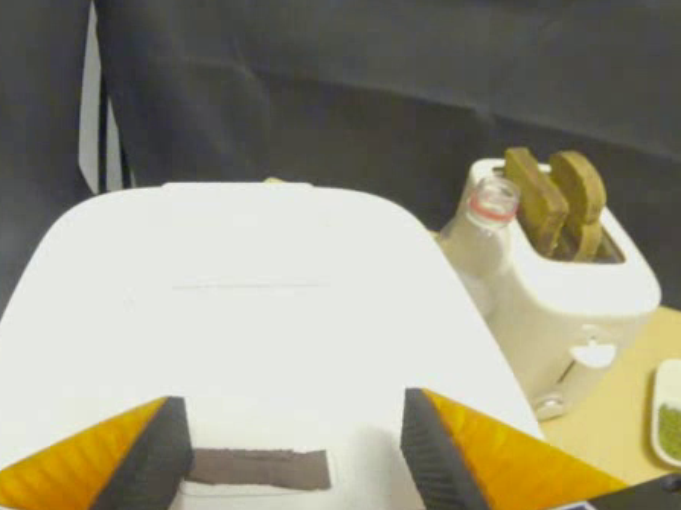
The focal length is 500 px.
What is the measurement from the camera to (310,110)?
0.691 meters

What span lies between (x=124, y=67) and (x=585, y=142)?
0.766 metres

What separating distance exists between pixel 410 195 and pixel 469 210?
38.8 cm

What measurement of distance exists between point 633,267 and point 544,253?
0.259ft

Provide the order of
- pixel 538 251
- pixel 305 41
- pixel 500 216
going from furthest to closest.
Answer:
pixel 305 41 > pixel 538 251 > pixel 500 216

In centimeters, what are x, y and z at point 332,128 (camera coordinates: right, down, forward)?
(-1.0, -21.3, 70.0)

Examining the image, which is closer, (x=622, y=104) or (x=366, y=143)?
(x=622, y=104)

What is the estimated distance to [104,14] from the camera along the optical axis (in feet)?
2.206

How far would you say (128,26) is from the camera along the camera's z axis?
0.680 meters

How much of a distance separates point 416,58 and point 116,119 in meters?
0.593

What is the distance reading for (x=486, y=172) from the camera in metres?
0.460

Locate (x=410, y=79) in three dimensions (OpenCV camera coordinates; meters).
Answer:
(0.099, -0.265, 0.612)

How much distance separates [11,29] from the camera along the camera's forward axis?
0.521 meters

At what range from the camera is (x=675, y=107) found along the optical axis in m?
0.505

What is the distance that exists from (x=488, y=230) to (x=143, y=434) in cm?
29.1

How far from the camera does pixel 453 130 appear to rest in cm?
64.2

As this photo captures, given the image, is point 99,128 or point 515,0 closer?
point 515,0

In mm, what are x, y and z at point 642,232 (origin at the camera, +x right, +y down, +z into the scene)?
(462, -24, 641)

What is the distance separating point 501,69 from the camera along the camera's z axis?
0.564 metres

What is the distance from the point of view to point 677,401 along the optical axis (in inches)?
16.03

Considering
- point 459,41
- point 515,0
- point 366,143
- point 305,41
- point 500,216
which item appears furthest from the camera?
point 366,143

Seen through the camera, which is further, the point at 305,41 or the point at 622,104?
the point at 305,41

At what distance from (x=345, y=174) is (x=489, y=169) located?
0.320m
